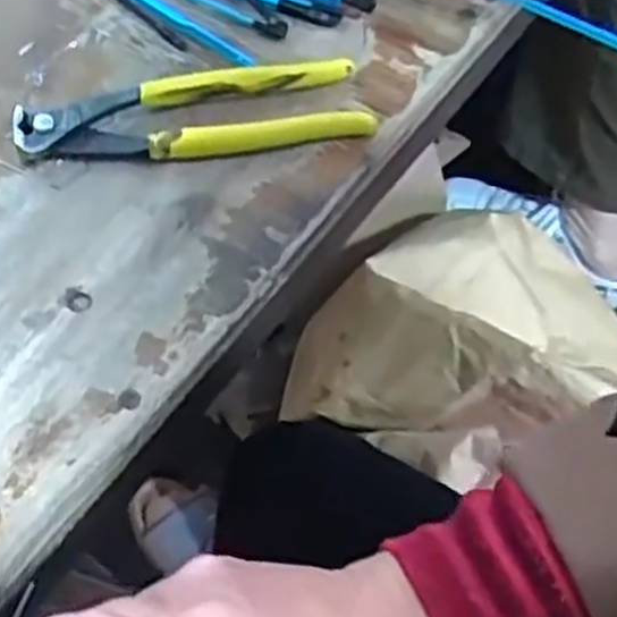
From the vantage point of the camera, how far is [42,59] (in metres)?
0.442

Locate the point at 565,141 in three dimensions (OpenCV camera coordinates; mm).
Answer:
(265, -176, 956)

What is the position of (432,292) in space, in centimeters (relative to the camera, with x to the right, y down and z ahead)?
(10.7, -1.6, 80.7)

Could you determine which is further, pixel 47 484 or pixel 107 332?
pixel 107 332

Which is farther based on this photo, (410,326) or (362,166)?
(410,326)

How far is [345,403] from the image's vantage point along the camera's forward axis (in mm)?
741

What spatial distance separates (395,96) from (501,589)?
0.811ft

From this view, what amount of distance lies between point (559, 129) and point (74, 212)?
67.3 centimetres

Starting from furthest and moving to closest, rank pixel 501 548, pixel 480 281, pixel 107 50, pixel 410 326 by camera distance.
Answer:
pixel 480 281, pixel 410 326, pixel 107 50, pixel 501 548

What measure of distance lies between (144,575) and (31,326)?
0.580 metres

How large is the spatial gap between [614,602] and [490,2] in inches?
12.40

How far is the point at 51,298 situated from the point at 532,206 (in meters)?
0.825

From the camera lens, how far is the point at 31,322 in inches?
14.10

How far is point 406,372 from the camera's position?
0.717 meters

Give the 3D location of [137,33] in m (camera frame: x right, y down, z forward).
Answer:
(-0.089, -0.145, 0.453)

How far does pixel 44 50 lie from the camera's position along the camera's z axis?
0.446 meters

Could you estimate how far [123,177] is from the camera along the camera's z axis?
402mm

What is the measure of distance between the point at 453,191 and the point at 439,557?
33.62 inches

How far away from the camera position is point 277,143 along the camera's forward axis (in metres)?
0.411

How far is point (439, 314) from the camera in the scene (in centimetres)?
71.9

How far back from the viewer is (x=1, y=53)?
1.443 feet

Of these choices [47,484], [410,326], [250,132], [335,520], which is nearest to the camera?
[47,484]
